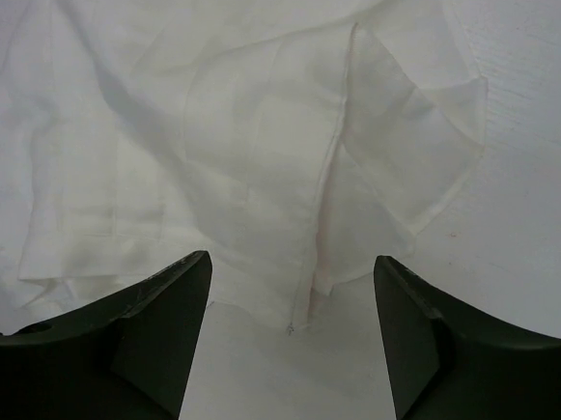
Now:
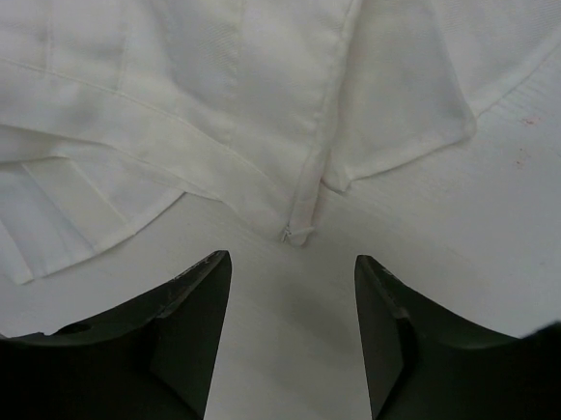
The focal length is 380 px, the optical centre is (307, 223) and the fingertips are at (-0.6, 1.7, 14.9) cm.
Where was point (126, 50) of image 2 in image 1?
[165, 212]
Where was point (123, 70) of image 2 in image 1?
[163, 226]
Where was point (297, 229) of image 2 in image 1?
[298, 325]
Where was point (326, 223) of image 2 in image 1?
[319, 319]
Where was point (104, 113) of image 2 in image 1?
[152, 256]
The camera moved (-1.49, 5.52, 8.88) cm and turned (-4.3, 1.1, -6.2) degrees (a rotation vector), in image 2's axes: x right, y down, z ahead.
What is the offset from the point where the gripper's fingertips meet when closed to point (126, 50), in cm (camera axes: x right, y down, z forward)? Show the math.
Same point in image 1: (165, 212)
Lens distortion: small
With the camera's turn undone = (165, 212) rotated by (4.3, -1.1, 6.2) degrees = (159, 167)
Shift in y = 167 − 50 = 117 px
Pixels from centre = 167 − 223 = -56 px
Depth = (focal length × move down − pixels from centre × move ahead) / shift = (380 × 5.52 − (-56) × 8.88) / 117 = (2097.6 − (-497.28)) / 117 = 2594.88 / 117 = 22.2 cm
Right of the camera ≈ -10.7 cm
Down from the camera ≈ -10.2 cm
Offset = (right, down, depth) − fingertips = (-10.7, -10.2, 22.2) − (-0.6, 1.7, 14.9) = (-10.1, -11.9, 7.3) cm
Between the fingers? no
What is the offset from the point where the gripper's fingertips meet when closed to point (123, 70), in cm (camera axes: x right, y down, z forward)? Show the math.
Same point in image 1: (163, 226)
Lens distortion: small
With the camera's turn undone = (163, 226) rotated by (4.3, -1.1, 6.2) degrees = (156, 181)
Shift in y = 181 − 70 = 111 px
Pixels from centre = 181 − 223 = -42 px
Depth = (focal length × move down − pixels from centre × move ahead) / shift = (380 × 5.52 − (-42) × 8.88) / 111 = (2097.6 − (-372.96)) / 111 = 2470.56 / 111 = 22.3 cm
Right of the camera ≈ -11.0 cm
Down from the camera ≈ -9.1 cm
Offset = (right, down, depth) − fingertips = (-11.0, -9.1, 22.3) − (-0.6, 1.7, 14.9) = (-10.4, -10.8, 7.4) cm
Between the fingers? no
